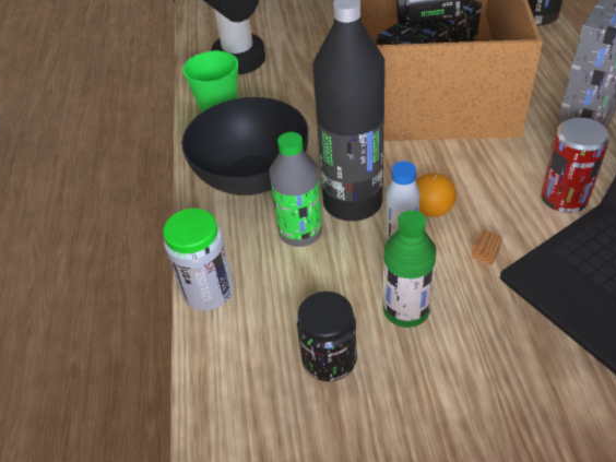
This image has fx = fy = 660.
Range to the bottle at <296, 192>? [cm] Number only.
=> 83.9
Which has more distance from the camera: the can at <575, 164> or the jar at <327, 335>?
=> can
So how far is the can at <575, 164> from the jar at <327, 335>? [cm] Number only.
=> 41.1
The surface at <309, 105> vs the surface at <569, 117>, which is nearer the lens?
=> surface at <569, 117>
